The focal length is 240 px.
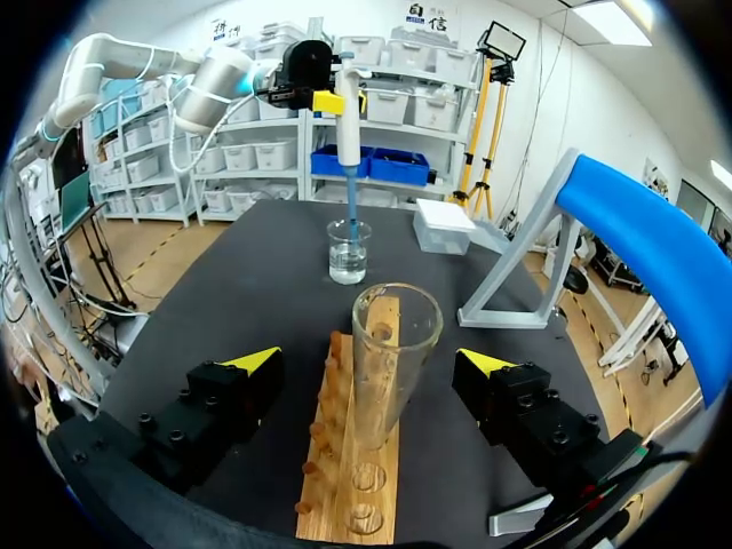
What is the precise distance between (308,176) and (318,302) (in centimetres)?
160.8

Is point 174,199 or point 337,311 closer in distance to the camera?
point 337,311

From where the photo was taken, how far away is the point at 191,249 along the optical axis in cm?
166.0

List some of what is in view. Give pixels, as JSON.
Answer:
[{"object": "clear test tube", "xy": [391, 366]}, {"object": "clear tip box", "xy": [446, 224]}]

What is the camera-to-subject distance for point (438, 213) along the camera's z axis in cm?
47.4

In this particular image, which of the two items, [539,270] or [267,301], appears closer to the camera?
[267,301]

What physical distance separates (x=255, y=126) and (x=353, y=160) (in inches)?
68.36

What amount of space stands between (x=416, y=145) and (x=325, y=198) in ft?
3.19

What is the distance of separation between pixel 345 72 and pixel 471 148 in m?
1.52

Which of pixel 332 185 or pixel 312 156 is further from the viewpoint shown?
pixel 332 185

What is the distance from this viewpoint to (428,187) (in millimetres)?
1660

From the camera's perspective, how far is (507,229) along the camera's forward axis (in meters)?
2.28

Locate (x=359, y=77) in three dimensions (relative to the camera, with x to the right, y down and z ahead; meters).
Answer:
(-0.012, -0.203, 0.200)

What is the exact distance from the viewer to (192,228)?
1.95 m

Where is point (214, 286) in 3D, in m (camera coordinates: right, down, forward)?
(-0.256, 0.032, 0.335)

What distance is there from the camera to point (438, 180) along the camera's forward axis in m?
1.71

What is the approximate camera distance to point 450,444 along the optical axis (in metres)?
0.18

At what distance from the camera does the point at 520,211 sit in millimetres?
2237
